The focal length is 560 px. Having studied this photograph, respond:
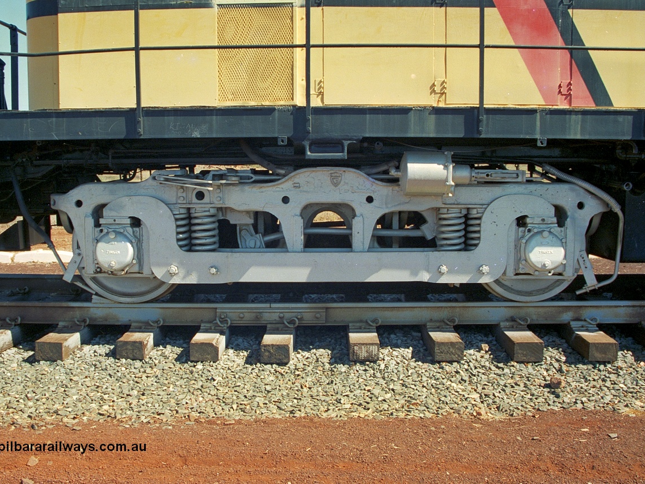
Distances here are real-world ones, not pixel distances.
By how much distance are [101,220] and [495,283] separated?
3.79 metres

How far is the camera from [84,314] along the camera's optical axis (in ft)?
18.0

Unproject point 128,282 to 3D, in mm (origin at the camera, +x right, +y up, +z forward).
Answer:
(-1928, -406, 5540)

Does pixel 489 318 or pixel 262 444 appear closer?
pixel 262 444

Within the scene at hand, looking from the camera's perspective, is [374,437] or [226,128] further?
[226,128]

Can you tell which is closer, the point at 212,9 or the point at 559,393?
the point at 559,393

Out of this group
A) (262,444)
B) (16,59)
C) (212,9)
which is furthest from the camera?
(16,59)

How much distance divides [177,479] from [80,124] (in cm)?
322

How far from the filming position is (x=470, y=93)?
208 inches

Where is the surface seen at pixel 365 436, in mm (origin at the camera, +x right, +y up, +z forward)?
(289, -1323, 3808)

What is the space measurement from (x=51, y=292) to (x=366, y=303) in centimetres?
358

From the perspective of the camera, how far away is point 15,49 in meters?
6.20

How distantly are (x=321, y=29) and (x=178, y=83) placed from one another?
4.74ft

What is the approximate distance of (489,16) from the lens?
5331 millimetres

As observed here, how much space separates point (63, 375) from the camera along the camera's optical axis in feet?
15.6

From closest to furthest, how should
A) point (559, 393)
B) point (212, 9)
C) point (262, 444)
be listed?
point (262, 444)
point (559, 393)
point (212, 9)

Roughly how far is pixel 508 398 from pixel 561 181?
2369mm

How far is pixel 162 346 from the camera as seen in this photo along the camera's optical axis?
525cm

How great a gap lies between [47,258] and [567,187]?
29.3 ft

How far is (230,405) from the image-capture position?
167 inches

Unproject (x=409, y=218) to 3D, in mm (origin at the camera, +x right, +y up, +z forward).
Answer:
(945, 252, 6070)

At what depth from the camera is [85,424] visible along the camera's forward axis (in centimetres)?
402

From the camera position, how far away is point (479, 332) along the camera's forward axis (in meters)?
5.50
